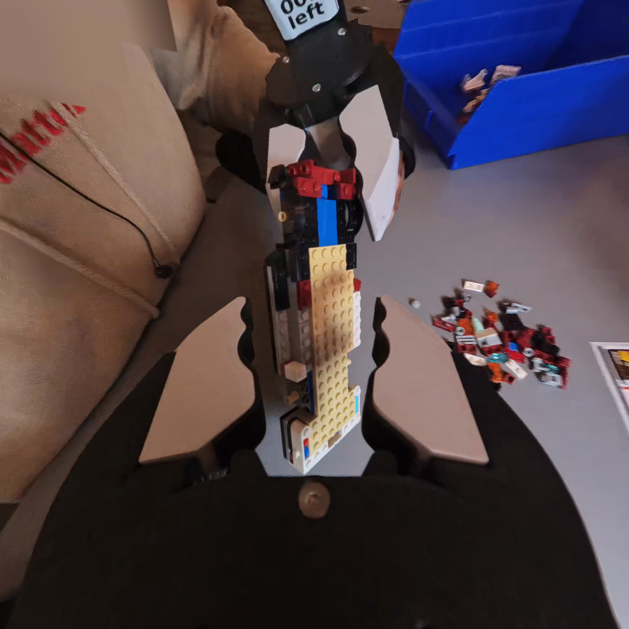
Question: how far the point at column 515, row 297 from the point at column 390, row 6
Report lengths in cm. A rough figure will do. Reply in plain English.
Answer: Going straight from the point at column 515, row 297 to the point at column 390, row 6 covers 65 centimetres.

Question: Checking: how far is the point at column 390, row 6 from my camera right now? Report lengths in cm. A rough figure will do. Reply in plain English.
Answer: Relative to the camera, the point at column 390, row 6 sits at a depth of 52 centimetres.

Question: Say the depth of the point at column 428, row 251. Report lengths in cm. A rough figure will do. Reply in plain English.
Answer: The distance between the lens and the point at column 428, row 251 is 29 centimetres.

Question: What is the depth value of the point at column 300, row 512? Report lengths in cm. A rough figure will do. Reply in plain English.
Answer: Measured from the camera, the point at column 300, row 512 is 5 centimetres away.

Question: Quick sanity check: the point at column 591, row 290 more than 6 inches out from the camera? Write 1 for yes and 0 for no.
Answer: 1

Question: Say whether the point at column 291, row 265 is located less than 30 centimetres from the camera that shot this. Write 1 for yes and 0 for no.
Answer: 1

